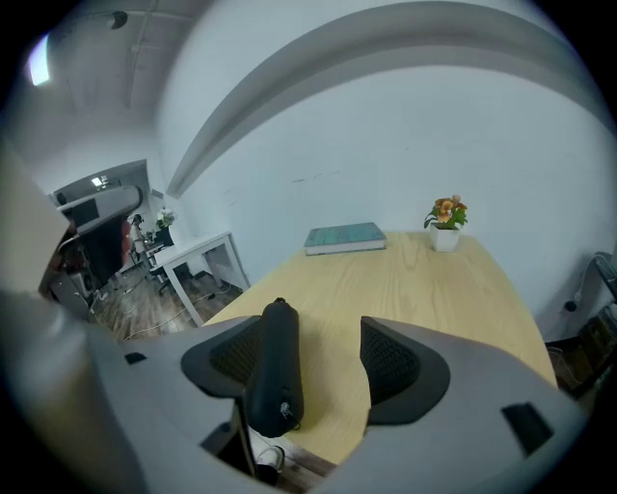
In this picture, how far from the camera is point 183,258? No need to be exact. -> 86 cm, roughly.
Can you estimate how far point 425,279 is from point 268,155? No need to be exact. -> They're about 82 cm apart.
checking depth order, point 425,279 or point 432,157 nearer the camera? -> Looks like point 425,279.
depth check: point 230,235 vs point 268,155, which is farther -> Point 230,235 is further.
What's the depth of point 241,289 in this frame? No need to be exact. -> Point 241,289 sits about 164 cm away.
Depth reading at point 378,239? No need to be exact. -> I'd estimate 40 cm.
Point 241,289 is how far from point 432,157? No need to be exact. -> Roughly 196 cm.
